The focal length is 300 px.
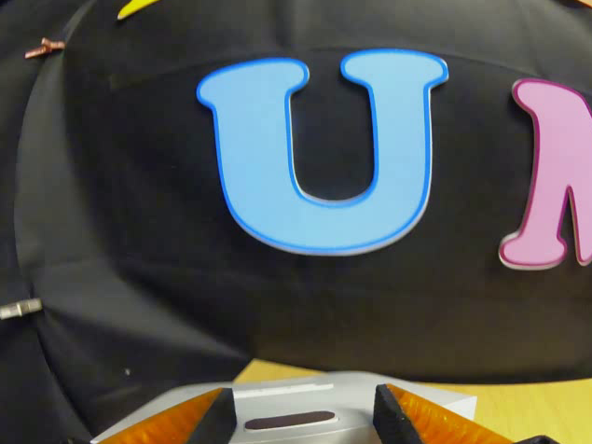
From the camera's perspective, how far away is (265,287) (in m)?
0.471

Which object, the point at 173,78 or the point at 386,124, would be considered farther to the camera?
the point at 173,78

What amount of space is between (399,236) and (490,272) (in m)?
0.154

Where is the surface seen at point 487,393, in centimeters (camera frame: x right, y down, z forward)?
(39.2, 37.3, 41.5)

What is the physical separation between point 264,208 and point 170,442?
14.01 inches

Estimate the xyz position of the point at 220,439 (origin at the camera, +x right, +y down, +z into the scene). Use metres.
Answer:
(-0.038, 0.114, 0.102)

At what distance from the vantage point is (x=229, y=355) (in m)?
0.577

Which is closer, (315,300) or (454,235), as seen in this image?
(454,235)

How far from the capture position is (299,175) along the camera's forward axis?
1.288 ft

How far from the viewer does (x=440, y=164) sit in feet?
1.111

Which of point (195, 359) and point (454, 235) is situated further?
point (195, 359)

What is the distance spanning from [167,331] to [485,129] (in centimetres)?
70.7

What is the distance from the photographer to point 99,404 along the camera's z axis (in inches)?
18.51

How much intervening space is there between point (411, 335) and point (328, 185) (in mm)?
304

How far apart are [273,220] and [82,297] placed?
1.553 ft

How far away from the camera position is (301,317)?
0.476 m

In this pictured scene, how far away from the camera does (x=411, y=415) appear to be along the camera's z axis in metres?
0.098

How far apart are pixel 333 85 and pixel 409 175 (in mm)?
163

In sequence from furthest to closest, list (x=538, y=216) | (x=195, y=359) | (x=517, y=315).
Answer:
(x=195, y=359) > (x=517, y=315) > (x=538, y=216)

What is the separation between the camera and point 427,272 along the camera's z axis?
1.264ft

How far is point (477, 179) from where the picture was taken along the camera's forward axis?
12.95 inches

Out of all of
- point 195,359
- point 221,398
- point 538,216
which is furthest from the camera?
point 195,359

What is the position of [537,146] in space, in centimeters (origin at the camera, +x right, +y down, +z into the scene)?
(30.7, -12.9, 28.3)
